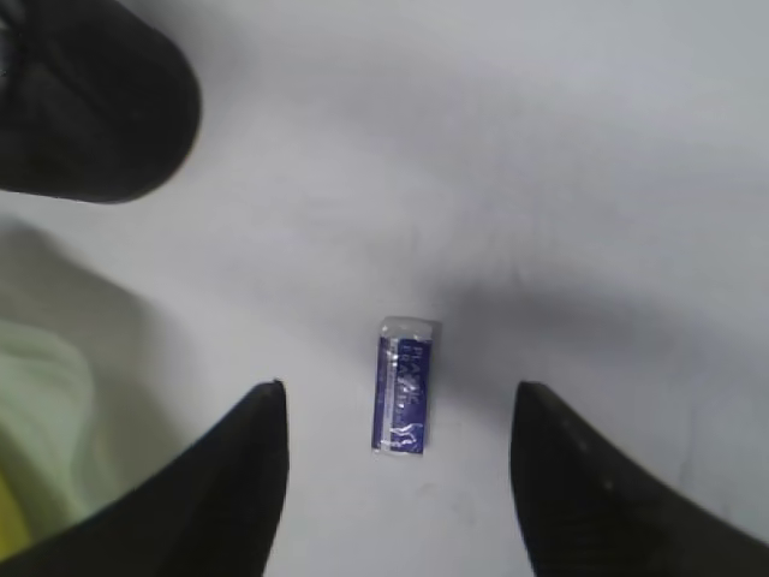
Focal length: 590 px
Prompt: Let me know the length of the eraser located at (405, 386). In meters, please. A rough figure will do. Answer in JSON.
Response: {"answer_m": 0.05}

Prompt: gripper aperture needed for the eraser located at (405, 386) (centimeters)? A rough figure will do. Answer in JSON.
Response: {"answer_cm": 2}

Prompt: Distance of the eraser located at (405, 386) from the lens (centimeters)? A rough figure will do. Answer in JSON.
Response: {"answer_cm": 23}

